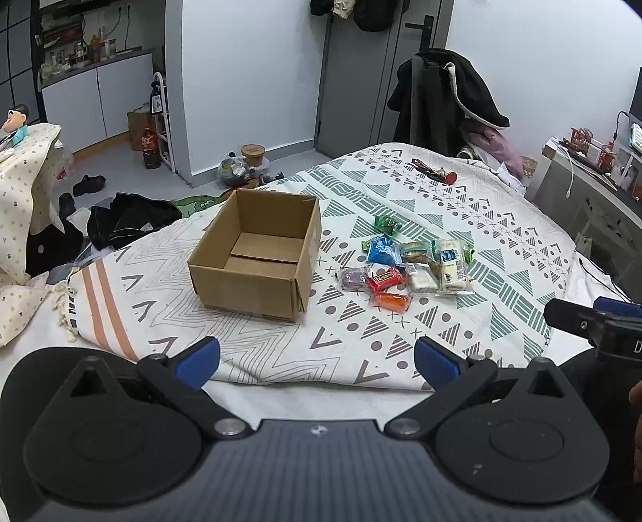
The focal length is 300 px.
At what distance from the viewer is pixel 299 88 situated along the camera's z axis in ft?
5.317

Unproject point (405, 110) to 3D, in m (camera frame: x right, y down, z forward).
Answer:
(0.362, -0.645, 1.076)

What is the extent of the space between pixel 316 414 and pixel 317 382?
0.142ft

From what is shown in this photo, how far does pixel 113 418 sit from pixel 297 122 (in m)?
1.993

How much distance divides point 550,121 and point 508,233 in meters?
0.768

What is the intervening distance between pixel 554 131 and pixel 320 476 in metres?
1.443

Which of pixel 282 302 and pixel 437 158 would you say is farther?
pixel 437 158

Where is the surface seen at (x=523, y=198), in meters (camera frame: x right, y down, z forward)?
(0.650, -0.215, 0.764)

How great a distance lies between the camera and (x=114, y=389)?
0.204 feet

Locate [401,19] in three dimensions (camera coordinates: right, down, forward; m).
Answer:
(0.430, -1.277, 1.103)

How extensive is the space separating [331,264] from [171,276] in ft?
0.934

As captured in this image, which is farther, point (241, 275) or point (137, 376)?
point (241, 275)

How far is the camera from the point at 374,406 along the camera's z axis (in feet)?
1.127

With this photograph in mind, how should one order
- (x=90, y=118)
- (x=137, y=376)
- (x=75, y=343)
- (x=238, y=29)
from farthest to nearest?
(x=90, y=118) → (x=238, y=29) → (x=75, y=343) → (x=137, y=376)

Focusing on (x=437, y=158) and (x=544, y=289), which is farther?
(x=437, y=158)

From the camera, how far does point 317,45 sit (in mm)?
1472

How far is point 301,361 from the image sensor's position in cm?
37.3

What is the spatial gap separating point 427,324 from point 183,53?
4.804 ft

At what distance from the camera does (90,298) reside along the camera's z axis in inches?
16.22

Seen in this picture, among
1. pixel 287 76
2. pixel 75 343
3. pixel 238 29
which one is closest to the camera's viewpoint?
pixel 75 343

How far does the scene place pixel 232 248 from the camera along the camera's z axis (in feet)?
1.761

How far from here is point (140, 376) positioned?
0.077 m

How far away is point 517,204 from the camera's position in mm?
758
